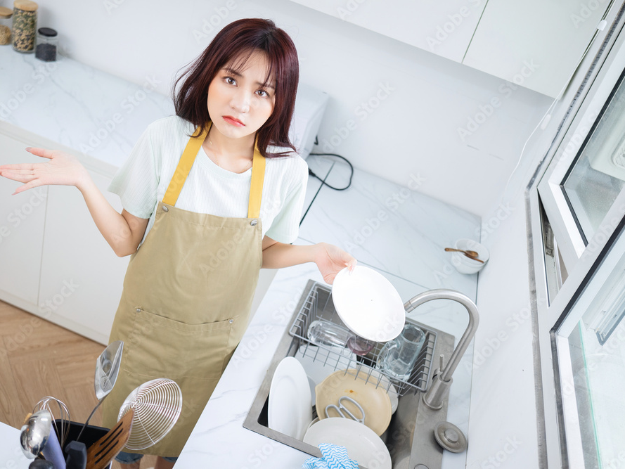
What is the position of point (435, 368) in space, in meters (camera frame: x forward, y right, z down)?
(1.38, 0.31, 0.34)

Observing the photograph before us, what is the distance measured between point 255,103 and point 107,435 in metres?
0.65

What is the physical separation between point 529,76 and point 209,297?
1162mm

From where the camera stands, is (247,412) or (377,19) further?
(377,19)

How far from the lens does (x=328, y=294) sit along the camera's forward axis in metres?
1.57

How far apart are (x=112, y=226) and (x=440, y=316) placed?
0.99 metres

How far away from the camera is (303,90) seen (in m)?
2.01

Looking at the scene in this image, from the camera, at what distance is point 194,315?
1267 mm

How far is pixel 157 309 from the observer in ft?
4.14

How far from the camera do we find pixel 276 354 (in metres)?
1.30

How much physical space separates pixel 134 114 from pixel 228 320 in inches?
41.4

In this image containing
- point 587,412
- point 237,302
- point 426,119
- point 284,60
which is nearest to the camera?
point 587,412

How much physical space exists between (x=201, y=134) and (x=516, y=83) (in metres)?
1.02

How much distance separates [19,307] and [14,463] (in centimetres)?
153

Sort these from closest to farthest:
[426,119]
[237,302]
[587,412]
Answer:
1. [587,412]
2. [237,302]
3. [426,119]

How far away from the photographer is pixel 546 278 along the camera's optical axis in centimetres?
119

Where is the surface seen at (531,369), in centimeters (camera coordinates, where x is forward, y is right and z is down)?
(101, 41, 25)

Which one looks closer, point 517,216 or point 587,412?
point 587,412

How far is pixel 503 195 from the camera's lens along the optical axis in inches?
78.2

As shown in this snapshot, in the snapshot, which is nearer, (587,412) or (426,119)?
(587,412)

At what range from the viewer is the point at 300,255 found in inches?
50.9

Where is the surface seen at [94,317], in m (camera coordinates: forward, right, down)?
(2.09, -0.85, 0.32)

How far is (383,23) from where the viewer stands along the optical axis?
64.9 inches
